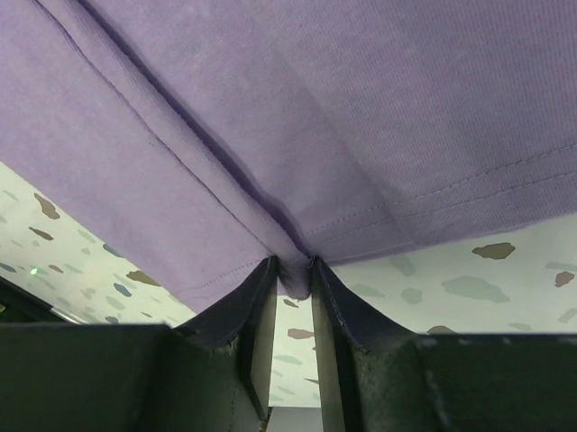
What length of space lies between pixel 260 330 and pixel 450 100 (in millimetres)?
70

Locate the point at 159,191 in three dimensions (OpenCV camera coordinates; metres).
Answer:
(-0.054, -0.012, 0.141)

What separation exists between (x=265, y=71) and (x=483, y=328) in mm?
138

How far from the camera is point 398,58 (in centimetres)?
8.2

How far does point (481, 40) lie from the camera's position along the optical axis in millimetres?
76

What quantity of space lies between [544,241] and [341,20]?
9.2cm

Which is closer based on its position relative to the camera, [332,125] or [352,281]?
[332,125]

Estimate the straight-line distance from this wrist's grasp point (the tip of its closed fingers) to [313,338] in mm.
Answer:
81

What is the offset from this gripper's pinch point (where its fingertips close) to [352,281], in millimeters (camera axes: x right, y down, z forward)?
(26, 8, 7)

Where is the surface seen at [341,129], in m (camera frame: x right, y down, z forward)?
(0.012, -0.025, 0.097)

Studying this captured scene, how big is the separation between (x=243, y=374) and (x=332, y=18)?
0.248ft

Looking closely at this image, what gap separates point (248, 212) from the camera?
0.435 ft

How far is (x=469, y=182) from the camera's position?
0.096 metres

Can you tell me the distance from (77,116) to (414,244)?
0.128m

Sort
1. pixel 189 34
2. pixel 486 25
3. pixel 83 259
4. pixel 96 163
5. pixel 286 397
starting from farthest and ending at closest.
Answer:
pixel 286 397 > pixel 83 259 > pixel 96 163 > pixel 189 34 > pixel 486 25

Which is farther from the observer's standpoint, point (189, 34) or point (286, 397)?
point (286, 397)

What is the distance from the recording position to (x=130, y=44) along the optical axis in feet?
0.333

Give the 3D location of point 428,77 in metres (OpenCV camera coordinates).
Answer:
(0.032, -0.034, 0.084)

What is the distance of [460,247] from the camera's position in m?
0.124

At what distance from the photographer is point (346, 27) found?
8.0 centimetres

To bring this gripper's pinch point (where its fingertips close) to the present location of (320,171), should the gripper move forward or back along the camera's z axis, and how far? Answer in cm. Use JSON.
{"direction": "back", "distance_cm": 3.3}

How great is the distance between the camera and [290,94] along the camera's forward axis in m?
0.099

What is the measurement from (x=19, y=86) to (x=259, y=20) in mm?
94

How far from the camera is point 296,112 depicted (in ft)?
0.337

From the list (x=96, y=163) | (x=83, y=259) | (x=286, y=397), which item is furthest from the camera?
(x=286, y=397)

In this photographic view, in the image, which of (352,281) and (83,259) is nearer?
(352,281)

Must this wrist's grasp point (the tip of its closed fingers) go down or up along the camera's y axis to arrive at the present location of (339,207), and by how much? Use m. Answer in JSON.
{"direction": "up", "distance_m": 0.023}
